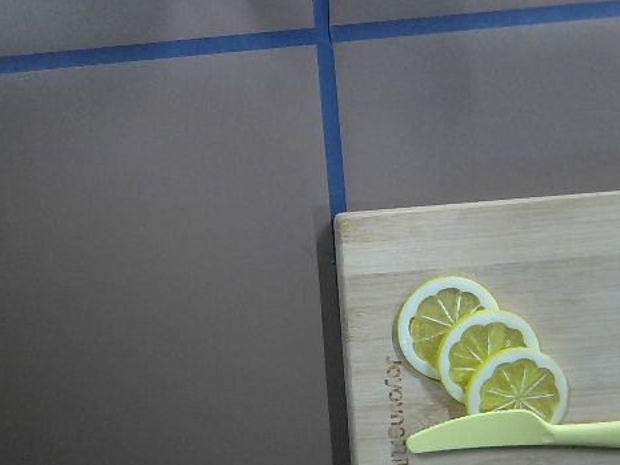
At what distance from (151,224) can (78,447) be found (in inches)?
5.62

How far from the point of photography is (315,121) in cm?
37.3

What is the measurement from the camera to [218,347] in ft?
1.220

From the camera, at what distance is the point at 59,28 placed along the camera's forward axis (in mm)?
363

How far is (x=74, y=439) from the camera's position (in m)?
0.368

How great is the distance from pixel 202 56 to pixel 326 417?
230 millimetres

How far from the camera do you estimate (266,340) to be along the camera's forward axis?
37.3 centimetres

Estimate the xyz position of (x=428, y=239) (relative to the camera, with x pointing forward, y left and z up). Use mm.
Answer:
(363, -68, -4)

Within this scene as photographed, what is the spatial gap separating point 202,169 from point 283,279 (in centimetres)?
8.2

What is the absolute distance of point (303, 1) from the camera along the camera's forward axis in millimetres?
371

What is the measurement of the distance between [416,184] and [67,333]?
0.229 metres

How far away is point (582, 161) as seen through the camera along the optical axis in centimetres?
38.1

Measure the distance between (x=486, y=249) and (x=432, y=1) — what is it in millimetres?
150

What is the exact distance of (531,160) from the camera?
38.0 centimetres

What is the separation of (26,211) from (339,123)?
196 mm

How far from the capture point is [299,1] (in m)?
0.371

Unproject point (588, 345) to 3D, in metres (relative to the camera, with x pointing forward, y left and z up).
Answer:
(0.370, -0.160, -0.065)

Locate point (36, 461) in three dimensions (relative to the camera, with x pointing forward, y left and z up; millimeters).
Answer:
(367, 166, -140)
